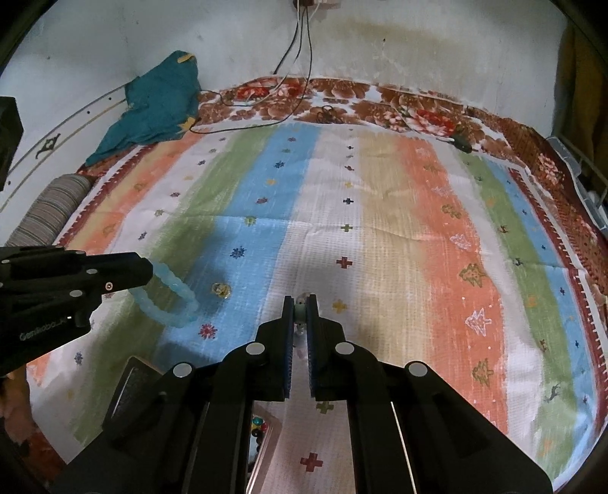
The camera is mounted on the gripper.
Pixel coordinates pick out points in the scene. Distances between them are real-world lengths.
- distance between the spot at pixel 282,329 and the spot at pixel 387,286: 0.201 meters
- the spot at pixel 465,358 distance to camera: 0.196 meters
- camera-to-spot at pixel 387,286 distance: 0.261 meters
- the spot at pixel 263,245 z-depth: 0.310 meters
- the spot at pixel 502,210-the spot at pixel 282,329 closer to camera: the spot at pixel 282,329
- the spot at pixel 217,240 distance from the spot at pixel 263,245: 0.071 meters
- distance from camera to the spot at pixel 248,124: 0.607 meters
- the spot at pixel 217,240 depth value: 0.322 meters
